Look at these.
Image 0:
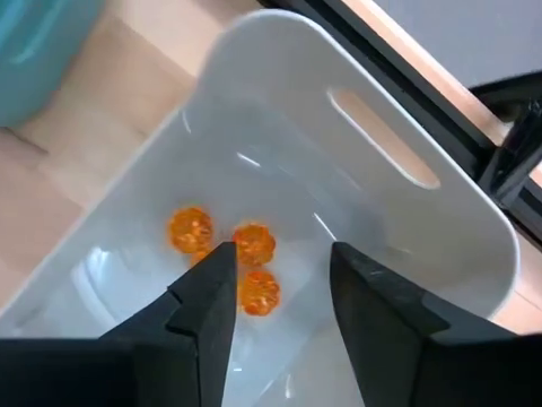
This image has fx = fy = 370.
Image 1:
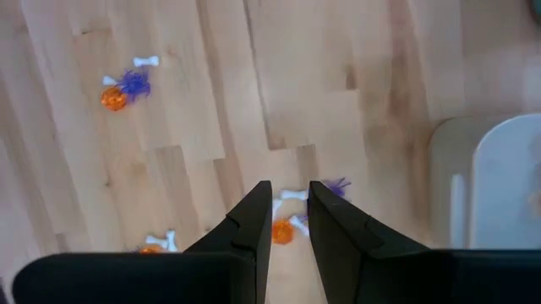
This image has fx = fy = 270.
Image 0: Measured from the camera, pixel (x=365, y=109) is 14.7 cm away.
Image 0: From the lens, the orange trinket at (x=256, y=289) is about 19.2 cm away.
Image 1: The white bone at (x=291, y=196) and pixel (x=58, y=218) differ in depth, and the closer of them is the white bone at (x=291, y=196).
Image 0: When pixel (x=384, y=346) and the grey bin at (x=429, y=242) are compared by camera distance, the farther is the grey bin at (x=429, y=242).
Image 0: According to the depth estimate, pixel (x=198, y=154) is 18.8 cm from the camera.
